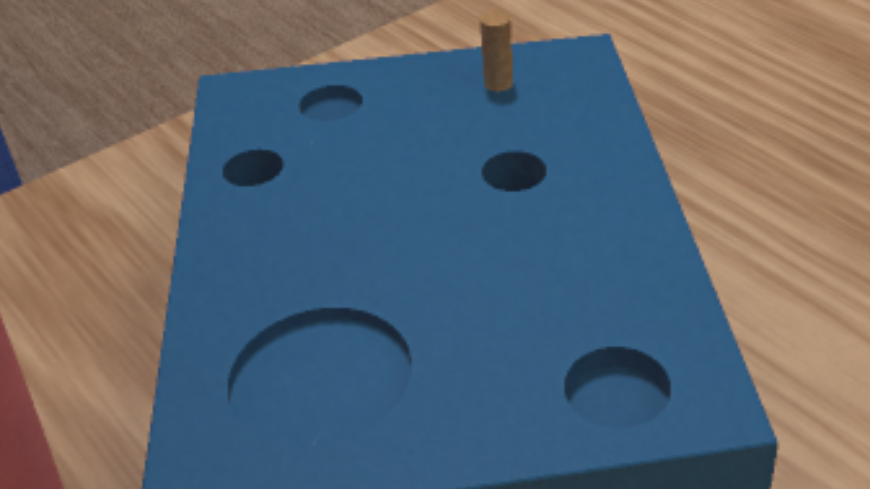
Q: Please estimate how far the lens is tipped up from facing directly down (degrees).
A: 49°
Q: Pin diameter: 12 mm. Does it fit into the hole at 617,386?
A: Yes
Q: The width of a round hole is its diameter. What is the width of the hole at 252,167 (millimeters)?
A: 19 mm
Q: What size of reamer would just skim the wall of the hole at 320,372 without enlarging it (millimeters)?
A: 47 mm
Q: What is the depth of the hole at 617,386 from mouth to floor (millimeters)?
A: 8 mm
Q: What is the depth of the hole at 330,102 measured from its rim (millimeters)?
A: 5 mm
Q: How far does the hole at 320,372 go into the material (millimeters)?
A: 5 mm
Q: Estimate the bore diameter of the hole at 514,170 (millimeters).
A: 21 mm
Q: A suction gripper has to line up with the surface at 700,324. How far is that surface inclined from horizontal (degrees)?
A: 0°
